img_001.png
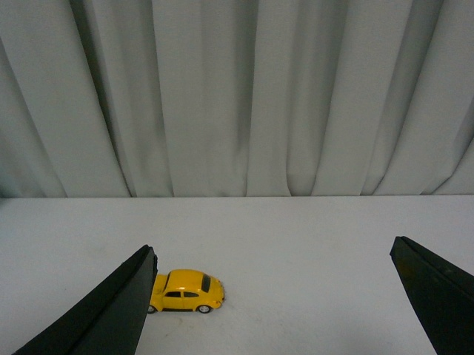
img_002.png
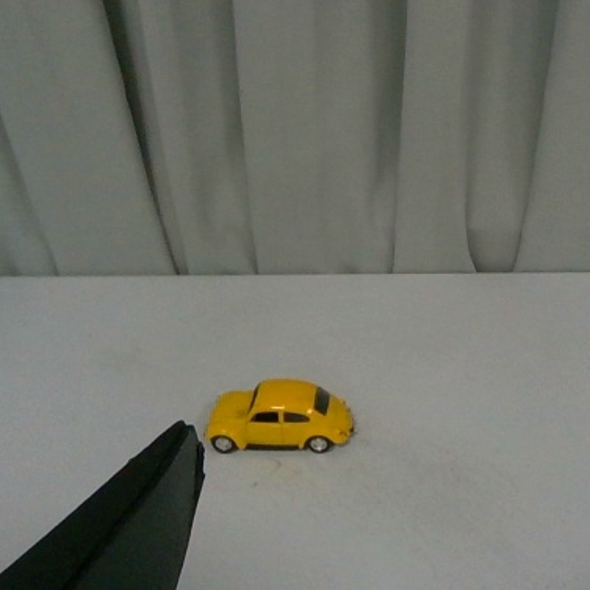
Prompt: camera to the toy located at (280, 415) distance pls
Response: The camera is separated from the toy located at (280, 415) by 16.8 inches.

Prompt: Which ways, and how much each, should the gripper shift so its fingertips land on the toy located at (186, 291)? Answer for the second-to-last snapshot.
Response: I can touch the toy located at (186, 291) with my fingertips by moving 2.8 inches left, 8.9 inches down and 6.6 inches forward.

